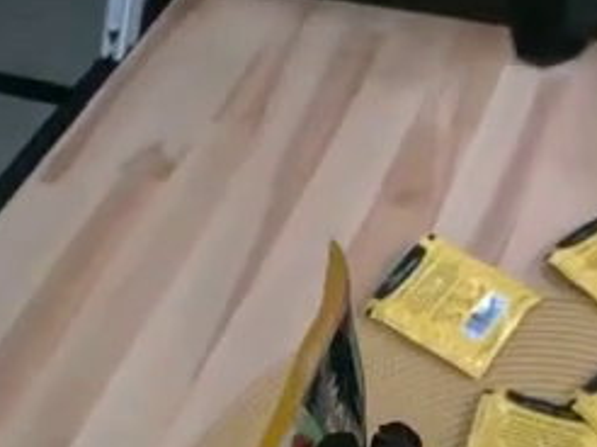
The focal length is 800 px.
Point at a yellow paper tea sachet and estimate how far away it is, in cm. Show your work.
Position in the image: (452, 302)
Endpoints: (394, 270), (507, 336)
Span in the image = sqrt((507 - 394)^2 + (336 - 270)^2) = 131 px
True span: about 7.4 cm
Depth = focal length * true span / span in the image = 800 * 7.4 / 131 = 45.2 cm
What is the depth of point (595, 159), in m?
0.49
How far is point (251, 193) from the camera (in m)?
0.51
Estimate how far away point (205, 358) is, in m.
0.44
